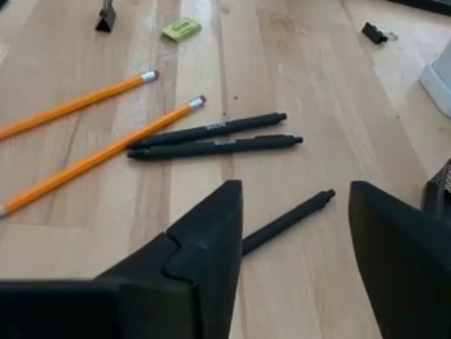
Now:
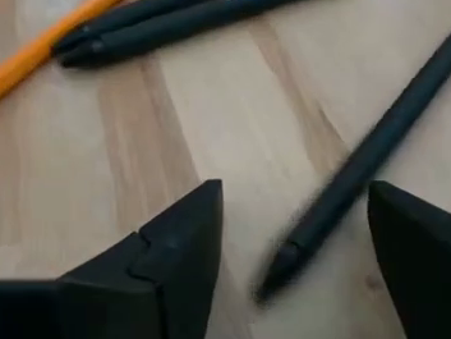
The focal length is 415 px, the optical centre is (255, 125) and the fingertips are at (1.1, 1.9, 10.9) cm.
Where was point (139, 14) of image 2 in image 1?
[170, 140]
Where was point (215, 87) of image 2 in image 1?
[192, 186]
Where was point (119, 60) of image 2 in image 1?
[154, 160]
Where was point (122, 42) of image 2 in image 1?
[157, 152]
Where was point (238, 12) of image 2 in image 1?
[218, 150]
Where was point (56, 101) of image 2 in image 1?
[120, 173]
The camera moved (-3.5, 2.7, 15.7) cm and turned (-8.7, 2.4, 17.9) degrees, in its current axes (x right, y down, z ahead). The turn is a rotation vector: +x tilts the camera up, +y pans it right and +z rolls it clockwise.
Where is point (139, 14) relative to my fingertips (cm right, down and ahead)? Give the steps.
In image 1: (170, 140)
Lens distortion: small
With the camera's turn undone = (170, 140) rotated by (8.7, -2.4, -17.9) degrees = (151, 106)
Disparity in y = 106 - 14 = 92 px
Pixels from centre = 106 - 125 = -19 px
Depth = (focal length * move down - pixels from centre * move ahead) / disparity = (415 * 2.7 - (-19) * 15.7) / 92 = (1120.5 - (-298.3)) / 92 = 1418.8 / 92 = 15.4 cm
Right of the camera = (x - centre x) * depth / focal length = (139 - 255) * 15.4 / 415 = -4.3 cm
Down from the camera = (y - centre y) * depth / focal length = (14 - 125) * 15.4 / 415 = -4.1 cm
From the fingertips = (right, down, depth) - fingertips = (-4.3, -4.1, 15.4) - (1.1, 1.9, 10.9) = (-5.4, -6.0, 4.5) cm
Is that point where the fingertips would close? no
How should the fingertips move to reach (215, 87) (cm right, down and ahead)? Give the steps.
In image 1: (192, 186)
Lens distortion: small
With the camera's turn undone = (192, 186) rotated by (8.7, -2.4, -17.9) degrees = (187, 143)
Disparity in y = 143 - 87 = 56 px
Pixels from centre = 143 - 125 = 18 px
Depth = (focal length * move down - pixels from centre * move ahead) / disparity = (415 * 2.7 - 18 * 15.7) / 56 = (1120.5 - 282.6) / 56 = 837.9 / 56 = 15.0 cm
Right of the camera = (x - centre x) * depth / focal length = (215 - 255) * 15.0 / 415 = -1.4 cm
Down from the camera = (y - centre y) * depth / focal length = (87 - 125) * 15.0 / 415 = -1.4 cm
From the fingertips = (right, down, depth) - fingertips = (-1.4, -1.4, 15.0) - (1.1, 1.9, 10.9) = (-2.5, -3.3, 4.1) cm
Is that point where the fingertips would close? no
